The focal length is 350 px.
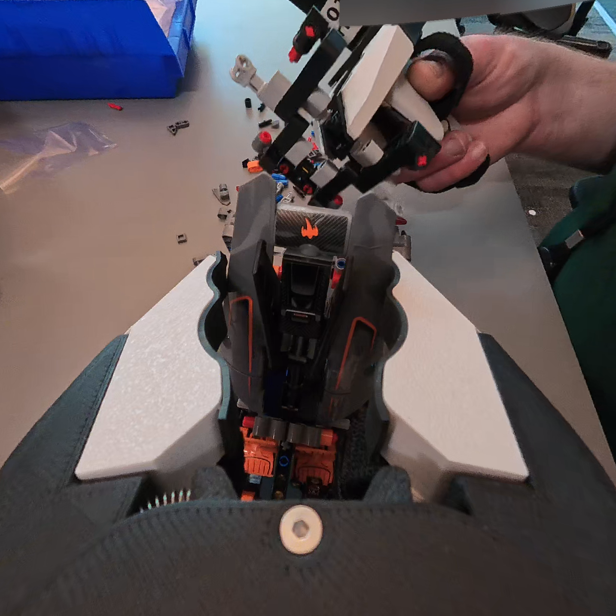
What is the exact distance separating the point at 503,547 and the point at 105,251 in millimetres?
334

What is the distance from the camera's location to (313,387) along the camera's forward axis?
14.3 cm

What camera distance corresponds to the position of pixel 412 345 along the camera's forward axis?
0.087 m

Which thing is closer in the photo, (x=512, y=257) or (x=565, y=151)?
(x=565, y=151)

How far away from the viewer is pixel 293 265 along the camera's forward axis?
0.114 meters

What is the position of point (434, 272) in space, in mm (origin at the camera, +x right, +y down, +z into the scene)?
(110, -32, 302)

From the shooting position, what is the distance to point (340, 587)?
0.046 meters

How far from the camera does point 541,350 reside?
27.4 cm

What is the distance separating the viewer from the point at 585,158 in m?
0.272

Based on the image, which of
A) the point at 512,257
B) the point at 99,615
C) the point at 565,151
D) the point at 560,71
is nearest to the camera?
the point at 99,615

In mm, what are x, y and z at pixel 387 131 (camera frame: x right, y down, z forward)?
(42, -95, 180)

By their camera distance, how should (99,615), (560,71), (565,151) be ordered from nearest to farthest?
(99,615)
(560,71)
(565,151)

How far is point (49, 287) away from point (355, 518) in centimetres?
32.3

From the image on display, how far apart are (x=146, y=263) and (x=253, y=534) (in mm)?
288

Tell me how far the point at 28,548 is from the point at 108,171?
376 mm

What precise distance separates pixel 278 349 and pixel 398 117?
5.16 inches

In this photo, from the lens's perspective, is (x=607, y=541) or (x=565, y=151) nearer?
(x=607, y=541)

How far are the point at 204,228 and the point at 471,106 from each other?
231 millimetres

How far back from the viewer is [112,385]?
0.077 m

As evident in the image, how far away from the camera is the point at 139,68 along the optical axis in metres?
0.359

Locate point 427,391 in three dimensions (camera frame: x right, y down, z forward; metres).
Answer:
(0.026, 0.018, 0.076)

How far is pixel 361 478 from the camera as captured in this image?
0.176m

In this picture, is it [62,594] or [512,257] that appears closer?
[62,594]
